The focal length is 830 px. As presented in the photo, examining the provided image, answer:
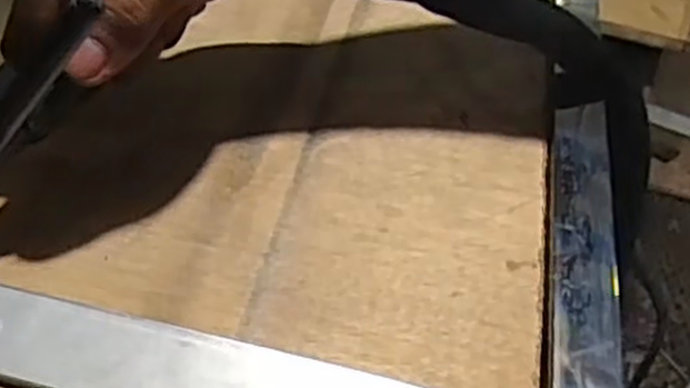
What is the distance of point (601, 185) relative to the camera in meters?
0.386

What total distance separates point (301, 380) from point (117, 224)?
111 mm

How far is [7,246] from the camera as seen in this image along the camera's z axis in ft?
1.064

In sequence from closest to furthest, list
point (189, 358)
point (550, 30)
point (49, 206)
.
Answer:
1. point (189, 358)
2. point (49, 206)
3. point (550, 30)

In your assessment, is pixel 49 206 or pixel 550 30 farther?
pixel 550 30

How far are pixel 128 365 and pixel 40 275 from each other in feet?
0.195

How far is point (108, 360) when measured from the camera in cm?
28.8

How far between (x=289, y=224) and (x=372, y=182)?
4.8cm

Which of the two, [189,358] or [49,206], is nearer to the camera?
[189,358]

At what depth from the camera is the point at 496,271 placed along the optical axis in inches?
13.75

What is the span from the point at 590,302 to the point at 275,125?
0.549 feet

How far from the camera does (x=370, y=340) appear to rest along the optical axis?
31.4cm

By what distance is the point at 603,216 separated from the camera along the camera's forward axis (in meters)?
0.372

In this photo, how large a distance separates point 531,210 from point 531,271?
0.126 feet

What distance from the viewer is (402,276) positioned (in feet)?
1.122

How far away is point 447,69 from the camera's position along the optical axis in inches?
17.90

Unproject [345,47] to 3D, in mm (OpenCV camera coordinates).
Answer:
(-2, -81, 467)

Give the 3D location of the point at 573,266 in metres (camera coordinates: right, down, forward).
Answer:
(0.089, 0.029, 0.346)

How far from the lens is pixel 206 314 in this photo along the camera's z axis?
31.2 cm

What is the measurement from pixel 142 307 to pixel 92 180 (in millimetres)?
78

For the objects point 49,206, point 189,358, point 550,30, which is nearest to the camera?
point 189,358

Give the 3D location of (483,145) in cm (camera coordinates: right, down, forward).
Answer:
(6.5, -2.3, 41.2)
